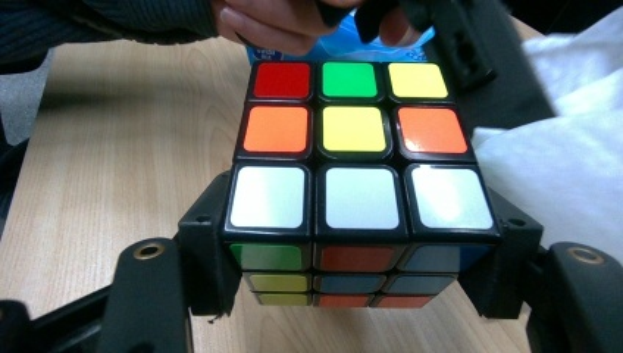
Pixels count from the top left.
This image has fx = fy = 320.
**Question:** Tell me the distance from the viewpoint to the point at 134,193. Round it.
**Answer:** 20 centimetres

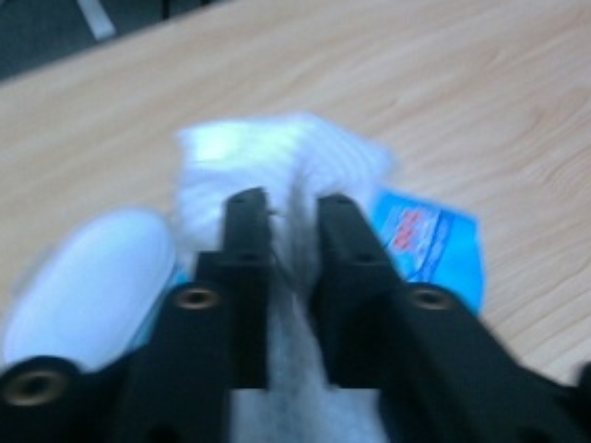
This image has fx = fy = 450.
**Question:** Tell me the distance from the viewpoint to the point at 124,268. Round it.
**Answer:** 17 centimetres

